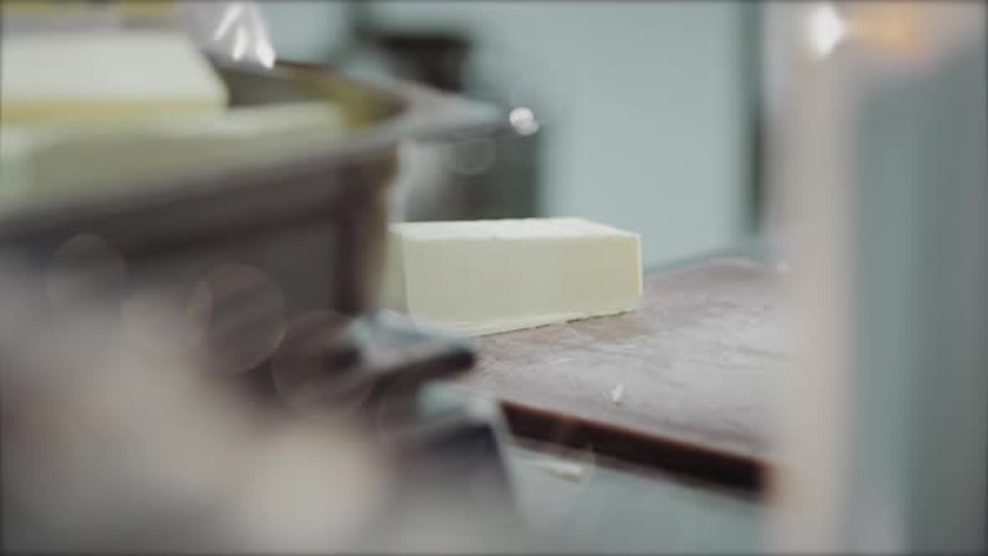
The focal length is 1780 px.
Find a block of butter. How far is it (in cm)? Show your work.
Position in the image: (509, 272)
Opposite edges: (385, 275), (640, 268)
Size in the image = sqrt((640 - 385)**2 + (275 - 268)**2) = 255 px
Physical size ~ 20.1 cm
Distance from the camera = focal length * physical size / size in the image = 1780 * 20.1 / 255 = 140.3 cm
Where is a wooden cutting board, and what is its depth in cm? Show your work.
Position in the image: (655, 369)
Opposite edges: (468, 386), (782, 355)
Size in the image = sqrt((782 - 468)**2 + (386 - 355)**2) = 316 px
Physical size ~ 21.8 cm
Distance from the camera = focal length * physical size / size in the image = 1780 * 21.8 / 316 = 122.8 cm
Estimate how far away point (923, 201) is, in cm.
85.0
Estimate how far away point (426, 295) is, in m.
1.38
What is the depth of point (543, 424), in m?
1.11
